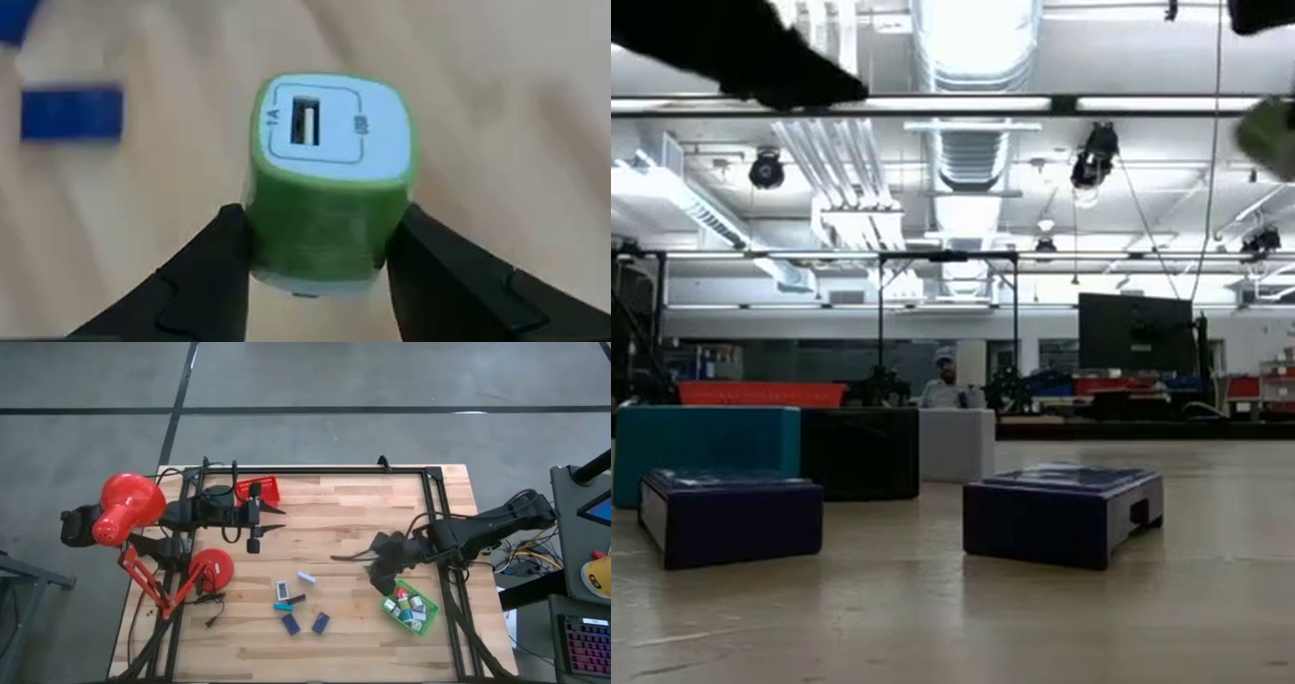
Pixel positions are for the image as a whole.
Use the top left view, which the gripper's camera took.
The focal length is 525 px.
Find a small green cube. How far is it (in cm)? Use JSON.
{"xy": [328, 195], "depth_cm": 8.3}
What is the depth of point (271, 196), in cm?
8.6
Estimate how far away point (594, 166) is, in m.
0.245
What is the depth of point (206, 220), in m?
0.292
